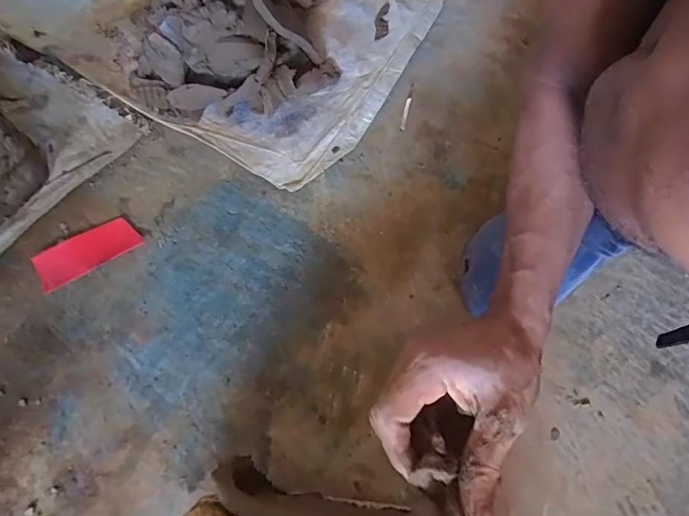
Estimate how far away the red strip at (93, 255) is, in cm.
48.7
